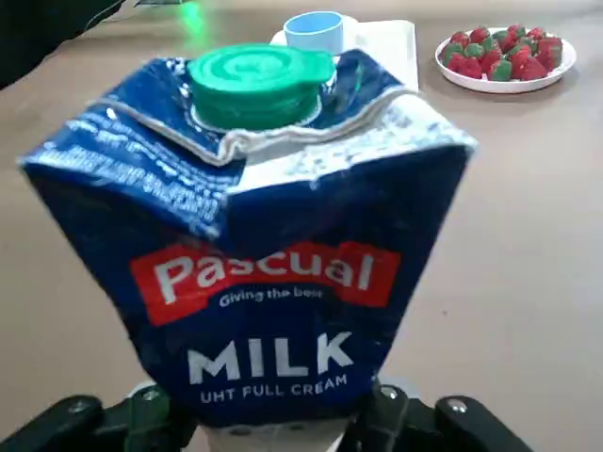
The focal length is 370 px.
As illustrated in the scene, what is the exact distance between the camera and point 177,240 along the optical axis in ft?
0.215

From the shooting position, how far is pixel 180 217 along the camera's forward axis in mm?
60

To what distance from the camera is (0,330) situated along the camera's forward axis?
13.07 inches

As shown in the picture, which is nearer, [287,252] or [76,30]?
[287,252]

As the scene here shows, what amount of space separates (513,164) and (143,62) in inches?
27.54

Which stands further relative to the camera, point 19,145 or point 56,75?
point 56,75

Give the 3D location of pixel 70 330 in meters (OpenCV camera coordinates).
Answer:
(-0.207, 0.091, 0.322)

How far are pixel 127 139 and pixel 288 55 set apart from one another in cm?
4.4

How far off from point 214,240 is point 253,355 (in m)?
0.038

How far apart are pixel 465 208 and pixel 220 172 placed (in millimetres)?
342

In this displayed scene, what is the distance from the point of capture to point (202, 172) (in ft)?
0.217

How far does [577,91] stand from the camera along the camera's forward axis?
0.472 m

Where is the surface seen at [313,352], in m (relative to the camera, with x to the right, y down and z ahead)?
(0.003, 0.031, 0.089)

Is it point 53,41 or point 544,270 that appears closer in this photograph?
point 544,270

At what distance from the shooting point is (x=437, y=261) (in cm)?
32.2

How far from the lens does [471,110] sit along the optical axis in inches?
18.63

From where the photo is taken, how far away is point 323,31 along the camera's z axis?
0.448 metres
